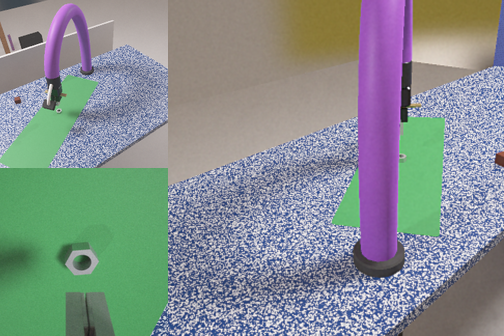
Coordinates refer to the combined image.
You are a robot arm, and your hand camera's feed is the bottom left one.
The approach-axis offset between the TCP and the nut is 6.7 centimeters.
